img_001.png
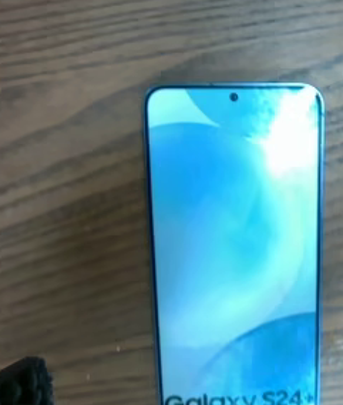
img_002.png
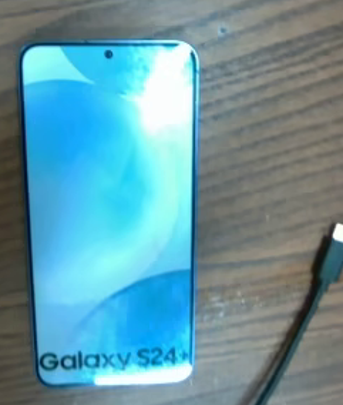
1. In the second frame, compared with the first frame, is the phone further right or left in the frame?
left
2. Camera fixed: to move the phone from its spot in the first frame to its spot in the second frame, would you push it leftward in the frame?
yes
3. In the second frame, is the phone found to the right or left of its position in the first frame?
left
